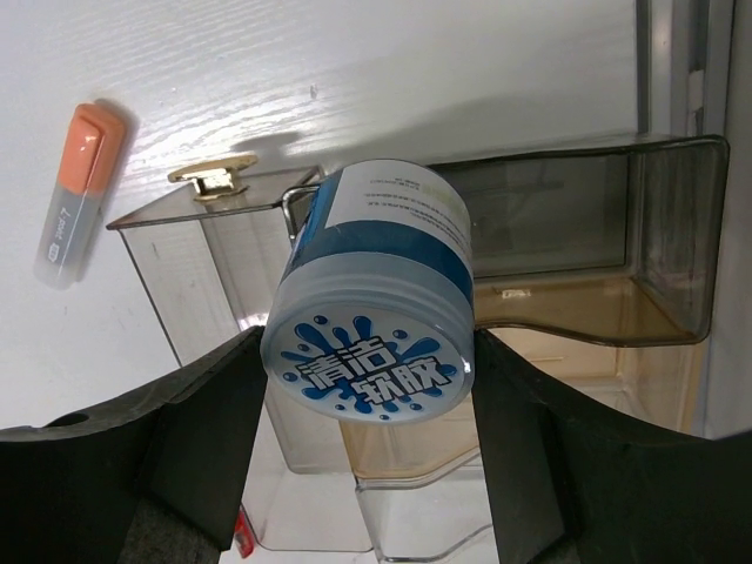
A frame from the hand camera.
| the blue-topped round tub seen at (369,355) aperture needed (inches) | 2.2 |
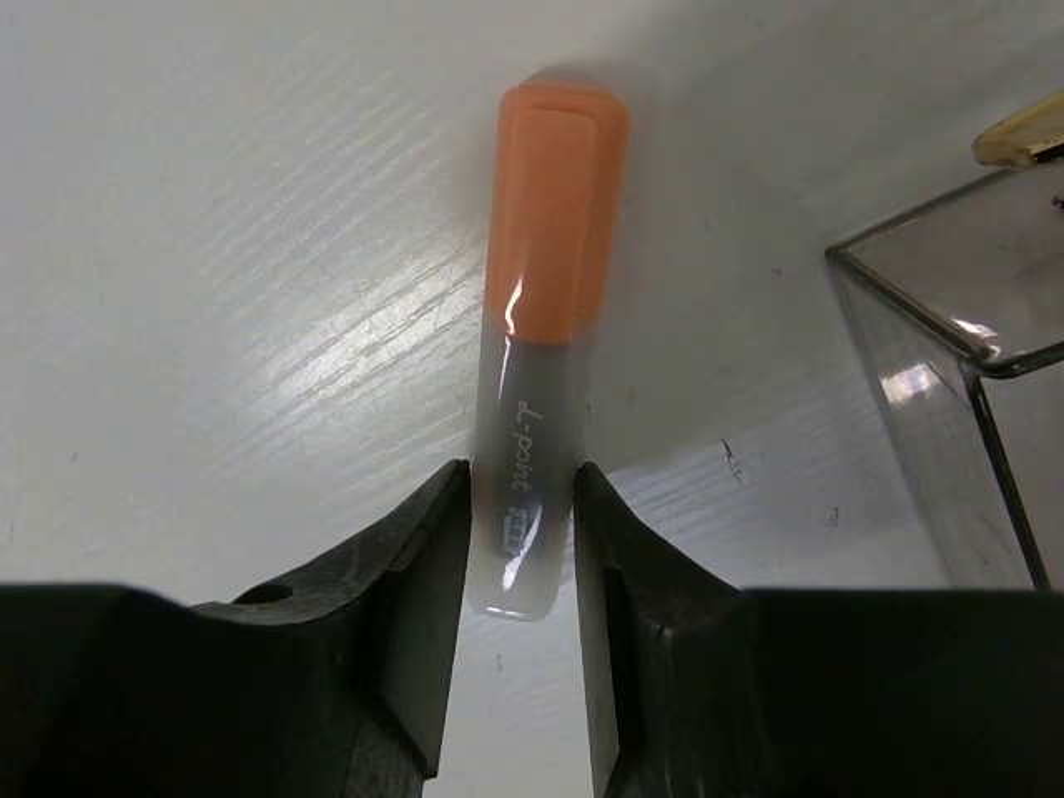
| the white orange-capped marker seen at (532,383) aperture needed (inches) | 0.8 |
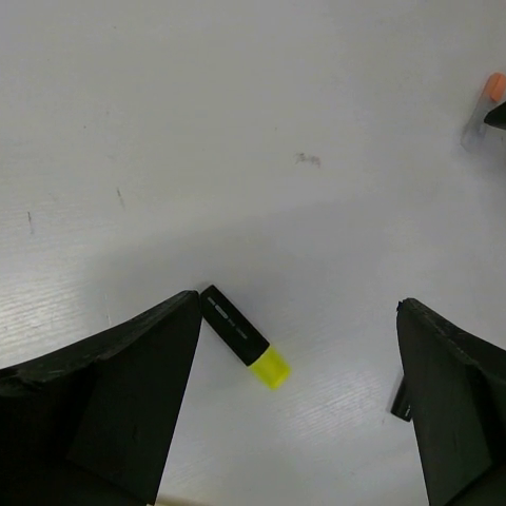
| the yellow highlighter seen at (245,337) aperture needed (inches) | 1.0 |
